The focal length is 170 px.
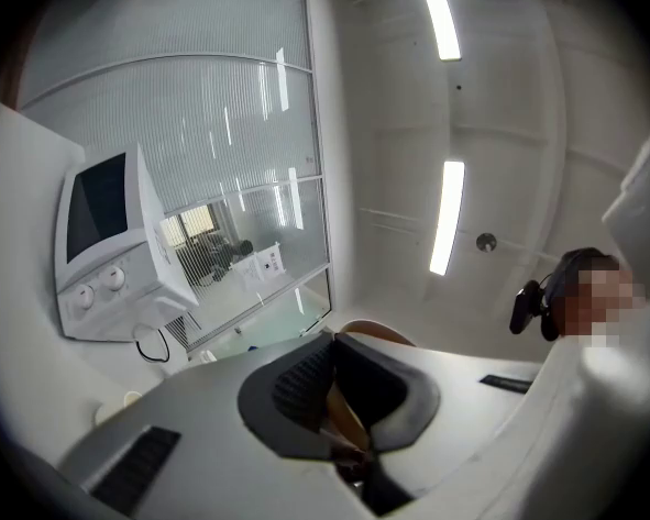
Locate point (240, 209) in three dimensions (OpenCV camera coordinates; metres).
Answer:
(-0.645, -0.384, 1.152)

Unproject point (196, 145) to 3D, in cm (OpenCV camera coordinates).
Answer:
(-82.5, -73.0, 77.3)

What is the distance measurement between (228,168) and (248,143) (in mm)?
246

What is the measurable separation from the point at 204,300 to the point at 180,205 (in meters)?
0.75

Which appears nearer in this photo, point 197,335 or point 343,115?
point 197,335

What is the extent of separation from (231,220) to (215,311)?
0.78m

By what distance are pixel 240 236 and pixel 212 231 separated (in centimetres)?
21.8

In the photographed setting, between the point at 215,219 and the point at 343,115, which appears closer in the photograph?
the point at 215,219

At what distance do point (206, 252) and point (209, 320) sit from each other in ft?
2.00

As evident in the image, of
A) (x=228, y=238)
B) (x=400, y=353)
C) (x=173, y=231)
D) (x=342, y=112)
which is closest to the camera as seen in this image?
(x=400, y=353)

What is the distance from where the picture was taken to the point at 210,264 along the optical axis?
111.3 centimetres

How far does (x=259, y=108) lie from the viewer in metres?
0.94

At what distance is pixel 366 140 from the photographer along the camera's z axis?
1.93 meters

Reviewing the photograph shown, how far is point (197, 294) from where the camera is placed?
1.09m

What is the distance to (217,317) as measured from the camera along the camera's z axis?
1264 millimetres

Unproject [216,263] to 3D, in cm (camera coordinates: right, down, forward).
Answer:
(-83.5, 2.9, 114.2)

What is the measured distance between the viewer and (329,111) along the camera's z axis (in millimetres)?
1414

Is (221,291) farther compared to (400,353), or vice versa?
(221,291)

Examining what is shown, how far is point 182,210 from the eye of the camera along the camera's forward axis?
85.9 centimetres

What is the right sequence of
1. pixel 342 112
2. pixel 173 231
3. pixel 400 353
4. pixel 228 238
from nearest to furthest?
pixel 400 353 → pixel 173 231 → pixel 228 238 → pixel 342 112

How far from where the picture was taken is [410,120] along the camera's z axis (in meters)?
1.47

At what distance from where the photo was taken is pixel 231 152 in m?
0.95

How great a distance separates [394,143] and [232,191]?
193.6cm
